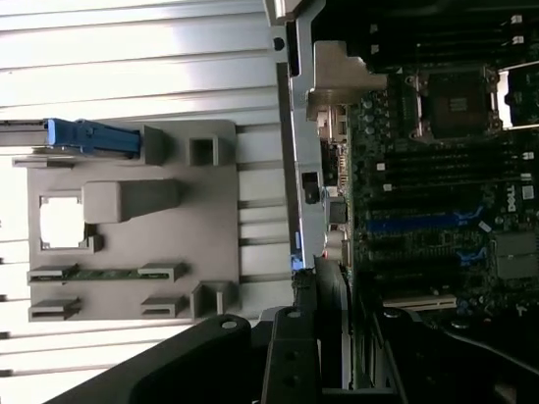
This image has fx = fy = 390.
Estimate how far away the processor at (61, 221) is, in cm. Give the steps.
Real size: about 5.2 cm
Endpoints: (61, 196), (61, 247)
Size in pixels = 247 - 196 = 51 px
Distance from the camera = focal length * real size / size in pixels = 390 * 5.2 / 51 = 39.8 cm
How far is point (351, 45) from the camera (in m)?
0.387
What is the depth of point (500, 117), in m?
0.384
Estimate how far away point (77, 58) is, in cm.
40.8
